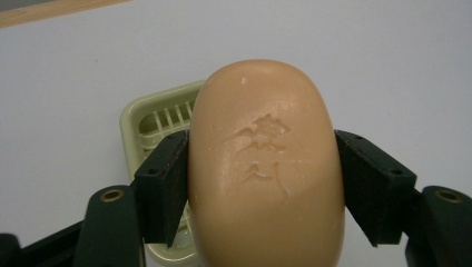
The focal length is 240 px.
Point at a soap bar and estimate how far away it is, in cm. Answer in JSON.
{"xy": [266, 196], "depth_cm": 7.2}
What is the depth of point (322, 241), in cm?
7.3
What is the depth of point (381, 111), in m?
0.222
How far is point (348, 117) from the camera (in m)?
0.217
